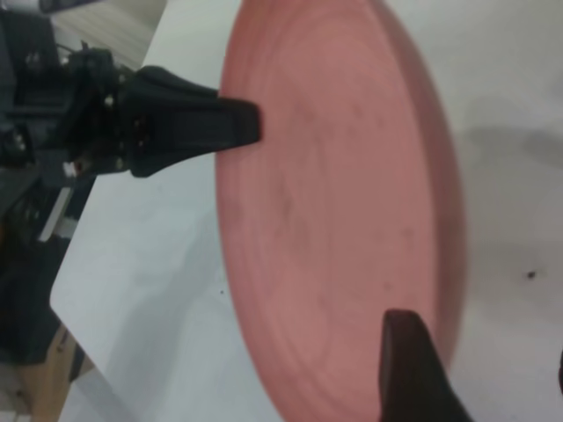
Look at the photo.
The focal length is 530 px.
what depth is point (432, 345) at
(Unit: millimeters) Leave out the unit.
107
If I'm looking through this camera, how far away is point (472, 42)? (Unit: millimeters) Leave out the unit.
391
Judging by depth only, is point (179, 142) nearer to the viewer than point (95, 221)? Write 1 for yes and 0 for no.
1
